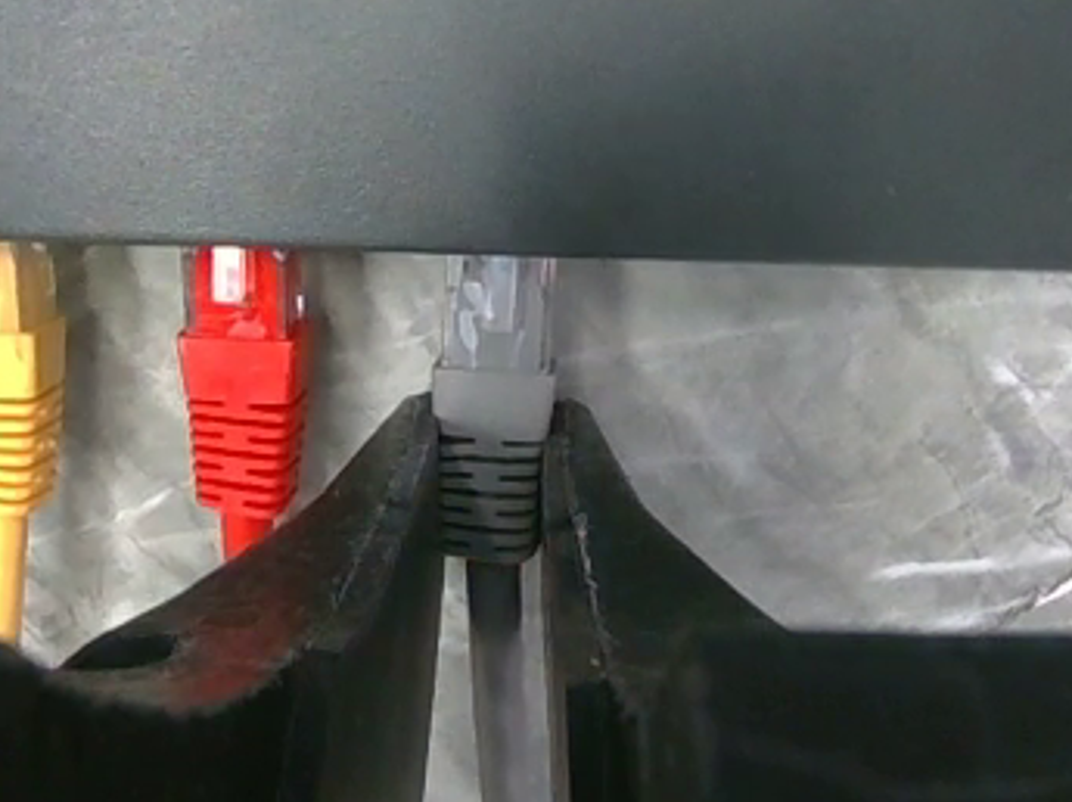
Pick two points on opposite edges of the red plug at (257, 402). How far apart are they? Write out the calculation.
Actual span ≈ 1.3 cm
Edges: (183, 397), (304, 406)
Apparent span = √((304 - 183)² + (406 - 397)²) = 121 px
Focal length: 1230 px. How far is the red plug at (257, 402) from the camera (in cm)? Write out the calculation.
Distance = focal length · actual span / apparent span = 1230 · 1.3 / 121 = 13.2 cm
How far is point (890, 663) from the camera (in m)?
0.03
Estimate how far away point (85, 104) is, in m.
0.12
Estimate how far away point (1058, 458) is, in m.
0.15
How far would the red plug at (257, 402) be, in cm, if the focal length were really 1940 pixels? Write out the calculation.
Distance = focal length · actual span / apparent span = 1940 · 1.3 / 121 = 20.8 cm
